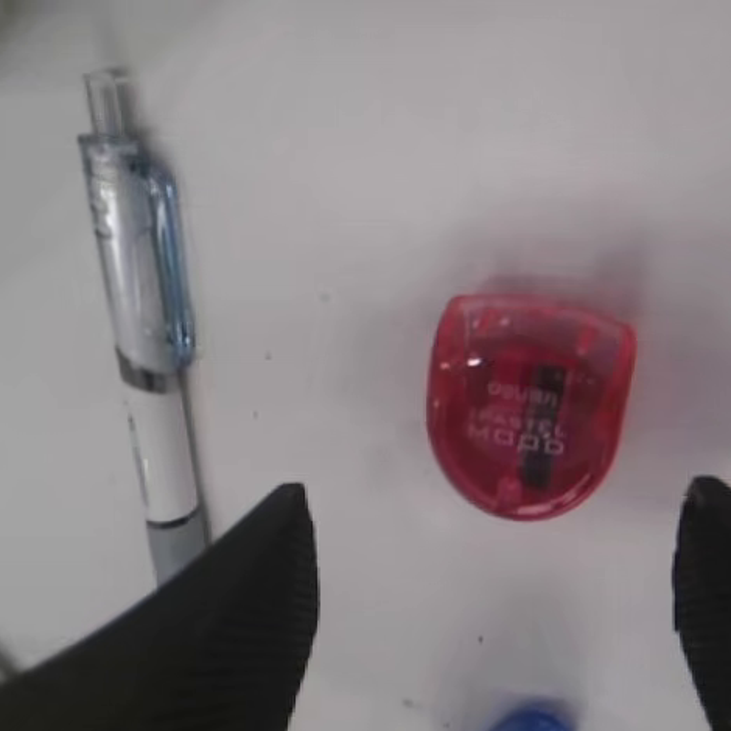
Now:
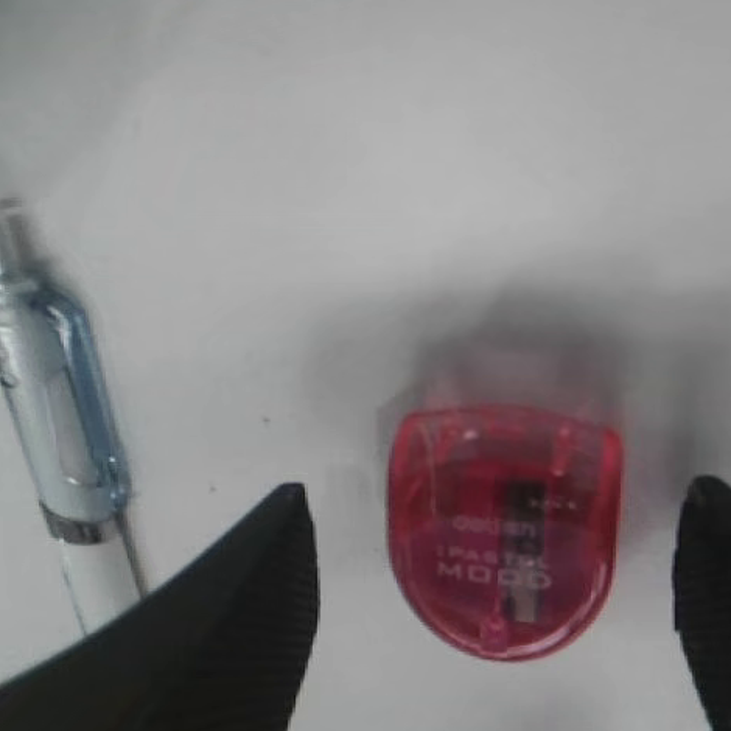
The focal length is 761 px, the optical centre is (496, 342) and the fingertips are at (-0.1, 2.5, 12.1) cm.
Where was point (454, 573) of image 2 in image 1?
[482, 434]
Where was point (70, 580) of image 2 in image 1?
[134, 423]
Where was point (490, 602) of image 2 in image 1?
[509, 464]
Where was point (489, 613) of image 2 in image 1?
[507, 473]
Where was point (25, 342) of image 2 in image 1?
[122, 200]
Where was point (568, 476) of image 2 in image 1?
[588, 359]
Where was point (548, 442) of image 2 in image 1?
[573, 328]
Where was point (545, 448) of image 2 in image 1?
[571, 333]
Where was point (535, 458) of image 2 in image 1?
[562, 340]
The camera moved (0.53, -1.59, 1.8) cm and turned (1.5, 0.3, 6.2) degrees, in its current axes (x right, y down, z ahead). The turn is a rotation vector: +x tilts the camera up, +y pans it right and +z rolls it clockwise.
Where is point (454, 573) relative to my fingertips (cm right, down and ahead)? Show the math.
Match in image 1: (482, 434)
Lens distortion: small
Corrected for the turn = (482, 434) rotated by (-1.5, -0.3, -6.2) degrees = (489, 455)
Disparity in y = 455 − 573 = -118 px
Pixels from centre = 455 − 342 = 113 px
Depth = (focal length × move down − pixels from centre × move ahead) / disparity = (761 × (-1.59) − 113 × 1.8) / (-118) = (-1209.99 − 203.4) / (-118) = -1413.39 / (-118) = 12.0 cm
Right of the camera = (x − centre x) × depth / focal length = (454 − 496) × 12.0 / 761 = -0.7 cm
Down from the camera = (y − centre y) × depth / focal length = (573 − 342) × 12.0 / 761 = 3.6 cm
From the fingertips = (right, down, depth) − fingertips = (-0.7, 3.6, 12.0) − (-0.1, 2.5, 12.1) = (-0.6, 1.1, -0.1) cm
Between the fingers? yes
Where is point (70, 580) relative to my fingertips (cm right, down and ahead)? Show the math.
Match in image 1: (134, 423)
Lens distortion: small
Corrected for the turn = (134, 423) rotated by (-1.5, -0.3, -6.2) degrees = (140, 483)
Disparity in y = 483 − 580 = -97 px
Pixels from centre = 483 − 342 = 141 px
Depth = (focal length × move down − pixels from centre × move ahead) / disparity = (761 × (-1.59) − 141 × 1.8) / (-97) = (-1209.99 − 253.8) / (-97) = -1463.79 / (-97) = 15.1 cm
Right of the camera = (x − centre x) × depth / focal length = (70 − 496) × 15.1 / 761 = -8.5 cm
Down from the camera = (y − centre y) × depth / focal length = (580 − 342) × 15.1 / 761 = 4.7 cm
From the fingertips = (right, down, depth) − fingertips = (-8.5, 4.7, 15.1) − (-0.1, 2.5, 12.1) = (-8.4, 2.2, 3.0) cm
Between the fingers? no
